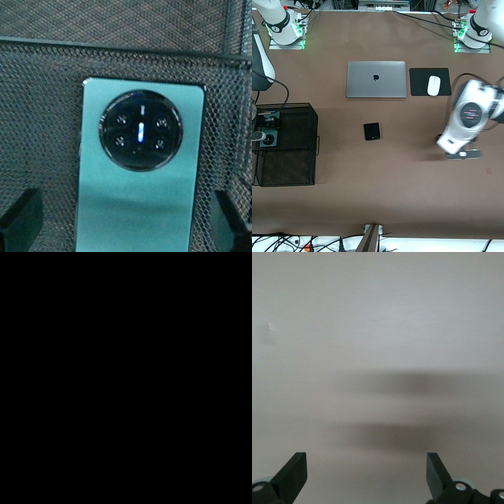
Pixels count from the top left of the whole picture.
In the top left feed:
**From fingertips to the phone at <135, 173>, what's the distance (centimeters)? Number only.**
1.4

